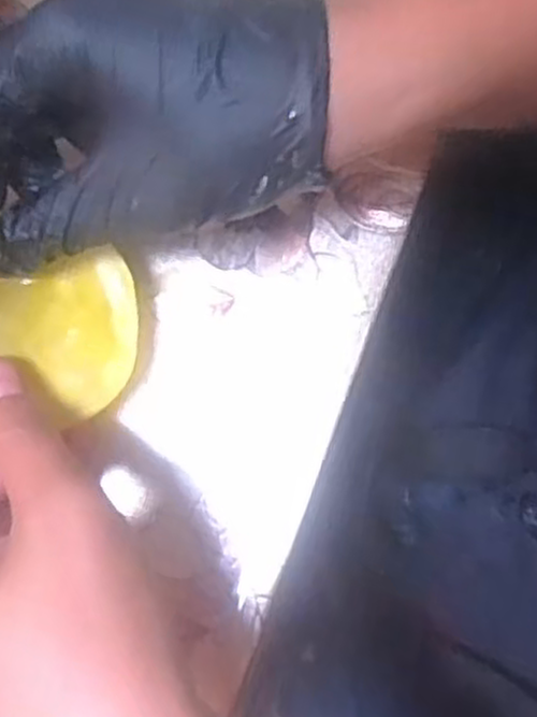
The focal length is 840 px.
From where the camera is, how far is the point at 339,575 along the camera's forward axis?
435mm

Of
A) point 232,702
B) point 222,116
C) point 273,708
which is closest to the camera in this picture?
point 222,116

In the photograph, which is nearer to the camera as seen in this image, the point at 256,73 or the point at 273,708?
the point at 256,73

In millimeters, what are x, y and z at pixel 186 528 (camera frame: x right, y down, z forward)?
(-29, 58, 292)

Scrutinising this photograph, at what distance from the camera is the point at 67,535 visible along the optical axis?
21.1cm

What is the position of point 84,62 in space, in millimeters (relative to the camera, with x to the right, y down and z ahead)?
(-49, -78, 218)

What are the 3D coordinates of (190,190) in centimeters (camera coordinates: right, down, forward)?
(-2.2, -4.7, 23.3)

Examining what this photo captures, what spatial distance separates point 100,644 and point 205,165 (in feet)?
0.412

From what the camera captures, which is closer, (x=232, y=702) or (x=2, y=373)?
(x=2, y=373)

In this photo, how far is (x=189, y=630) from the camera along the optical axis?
286mm

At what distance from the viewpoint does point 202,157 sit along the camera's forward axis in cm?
22.7

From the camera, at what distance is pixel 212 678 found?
0.939 ft

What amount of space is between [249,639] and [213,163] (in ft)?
0.533

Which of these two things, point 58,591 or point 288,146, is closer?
point 58,591

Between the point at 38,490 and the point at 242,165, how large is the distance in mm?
103

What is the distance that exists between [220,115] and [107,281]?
0.077 meters

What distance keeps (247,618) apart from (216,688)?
0.080ft

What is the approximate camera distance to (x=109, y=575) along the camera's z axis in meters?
0.209

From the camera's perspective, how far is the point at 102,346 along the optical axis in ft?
0.896

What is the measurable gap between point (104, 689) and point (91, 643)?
0.035ft

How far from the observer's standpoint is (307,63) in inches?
8.64

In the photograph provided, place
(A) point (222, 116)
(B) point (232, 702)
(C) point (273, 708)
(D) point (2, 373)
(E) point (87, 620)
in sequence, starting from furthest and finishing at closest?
(C) point (273, 708)
(B) point (232, 702)
(D) point (2, 373)
(A) point (222, 116)
(E) point (87, 620)

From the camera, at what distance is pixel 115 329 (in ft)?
0.899
